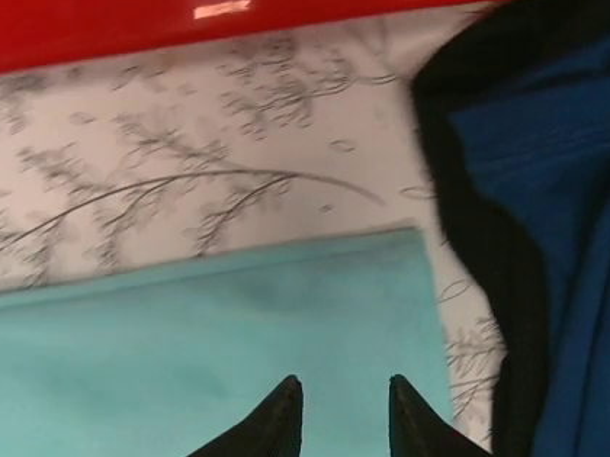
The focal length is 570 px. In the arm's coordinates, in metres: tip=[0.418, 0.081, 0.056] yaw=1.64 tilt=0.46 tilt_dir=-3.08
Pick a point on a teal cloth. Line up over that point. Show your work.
Teal cloth: pixel (92, 382)
Spot straight below the gripper: (345, 314)
Error right in the image ≈ -0.091 m
Error up in the image ≈ -0.027 m
Image right, in the arm's axes = (cos(yaw), sin(yaw)) = (cos(1.64), sin(1.64)) = (-0.069, 0.998)
Image up, in the arm's axes = (-sin(yaw), cos(yaw)) = (-0.998, -0.069)
Move = error right × image right + error up × image up = -0.091 × (-0.069, 0.998) + (-0.027) × (-0.998, -0.069) = (0.033, -0.089) m
Goal = tip + move = (0.418, 0.081) + (0.033, -0.089) = (0.451, -0.008) m
Distance to move = √(0.033² + (-0.089)²) = 0.095 m
Lined up before the move (within 0.02 m)? 0.095 ≥ 0.02, so no
